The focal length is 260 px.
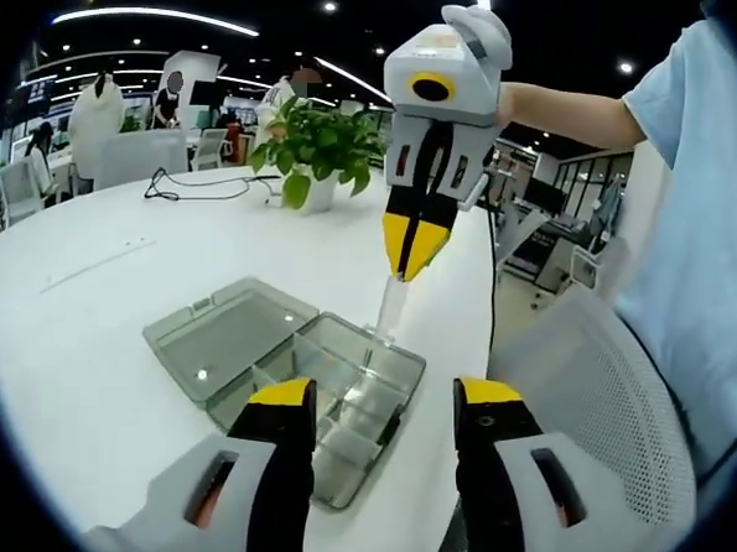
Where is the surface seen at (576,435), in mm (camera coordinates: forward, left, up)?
(151, -191, -154)

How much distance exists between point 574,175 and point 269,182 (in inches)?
231.74

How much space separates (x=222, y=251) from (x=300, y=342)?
0.280 m

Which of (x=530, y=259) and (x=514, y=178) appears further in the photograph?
(x=514, y=178)

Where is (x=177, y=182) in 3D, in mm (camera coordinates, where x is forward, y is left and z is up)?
(691, 672, 314)

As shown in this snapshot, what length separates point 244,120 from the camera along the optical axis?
12.770ft

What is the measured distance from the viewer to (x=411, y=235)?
0.186m

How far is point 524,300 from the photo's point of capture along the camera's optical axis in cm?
232.3

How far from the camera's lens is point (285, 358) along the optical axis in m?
0.222

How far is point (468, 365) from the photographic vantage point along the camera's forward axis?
11.78 inches

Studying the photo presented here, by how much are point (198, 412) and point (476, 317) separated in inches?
15.87

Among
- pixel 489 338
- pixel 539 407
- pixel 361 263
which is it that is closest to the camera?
pixel 539 407

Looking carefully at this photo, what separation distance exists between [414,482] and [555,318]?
24.3 centimetres

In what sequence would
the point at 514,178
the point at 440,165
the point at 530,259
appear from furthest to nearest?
the point at 514,178 → the point at 530,259 → the point at 440,165

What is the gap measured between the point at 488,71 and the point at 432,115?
0.056m

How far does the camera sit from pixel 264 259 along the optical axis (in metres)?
0.412

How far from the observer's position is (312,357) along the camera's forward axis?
23.2 cm

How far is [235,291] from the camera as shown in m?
0.282

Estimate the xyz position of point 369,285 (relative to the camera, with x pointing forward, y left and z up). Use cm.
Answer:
(42.1, -0.2, -1.5)

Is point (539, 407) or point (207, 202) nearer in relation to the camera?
point (539, 407)

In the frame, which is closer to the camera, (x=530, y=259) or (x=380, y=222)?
(x=380, y=222)

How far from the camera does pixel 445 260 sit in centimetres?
59.4

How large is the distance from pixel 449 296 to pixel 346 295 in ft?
0.609
